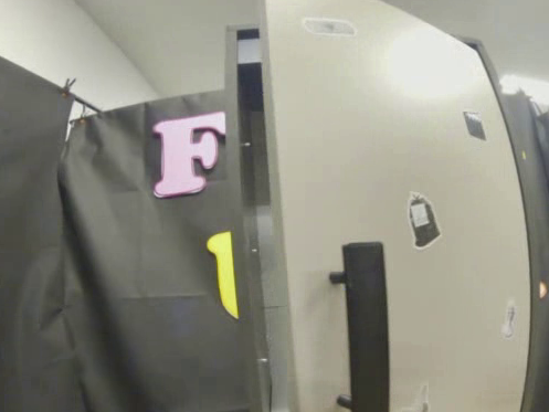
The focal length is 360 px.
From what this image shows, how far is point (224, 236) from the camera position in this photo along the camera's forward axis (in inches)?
23.58

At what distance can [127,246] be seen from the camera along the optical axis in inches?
23.26

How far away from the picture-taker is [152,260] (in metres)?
0.58

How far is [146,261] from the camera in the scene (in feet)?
1.92

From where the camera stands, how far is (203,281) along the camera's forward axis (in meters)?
0.58

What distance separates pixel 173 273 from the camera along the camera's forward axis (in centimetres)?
57.9

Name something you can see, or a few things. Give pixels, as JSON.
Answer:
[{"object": "cabinet door", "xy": [398, 284]}]

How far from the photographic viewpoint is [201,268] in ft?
1.91
